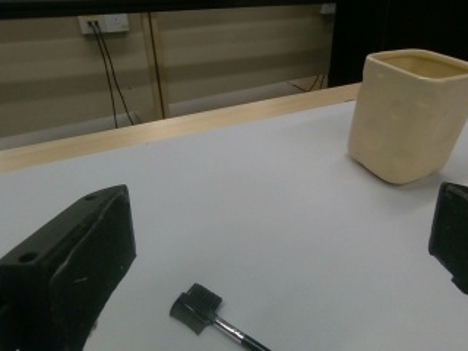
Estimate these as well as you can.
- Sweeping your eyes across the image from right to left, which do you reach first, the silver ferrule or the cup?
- The cup.
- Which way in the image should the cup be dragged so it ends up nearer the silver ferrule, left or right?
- Left.
